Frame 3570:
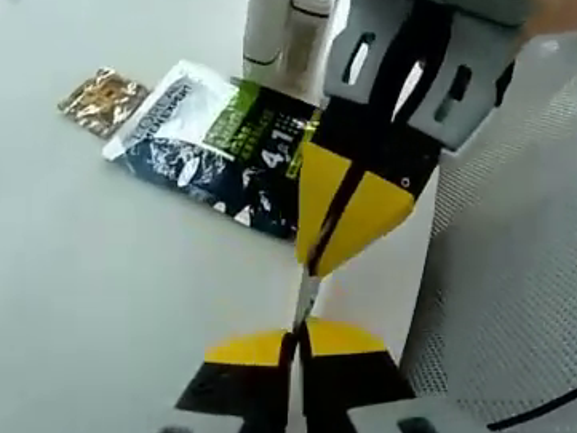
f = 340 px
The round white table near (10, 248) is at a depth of 17.1 cm.
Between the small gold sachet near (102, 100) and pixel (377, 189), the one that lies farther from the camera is the small gold sachet near (102, 100).
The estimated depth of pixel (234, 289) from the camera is 19.3 cm.
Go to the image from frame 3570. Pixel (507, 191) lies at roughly 24.1 cm from the camera.
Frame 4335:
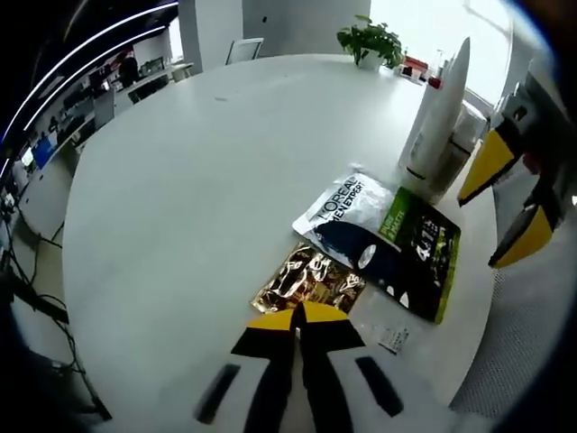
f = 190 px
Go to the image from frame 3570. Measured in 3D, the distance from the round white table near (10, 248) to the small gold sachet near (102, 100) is 14.1 cm.
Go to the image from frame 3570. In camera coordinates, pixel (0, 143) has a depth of 20.0 cm.
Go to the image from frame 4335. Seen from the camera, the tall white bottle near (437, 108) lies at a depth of 10.4 cm.
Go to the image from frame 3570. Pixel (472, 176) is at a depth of 28.0 cm.
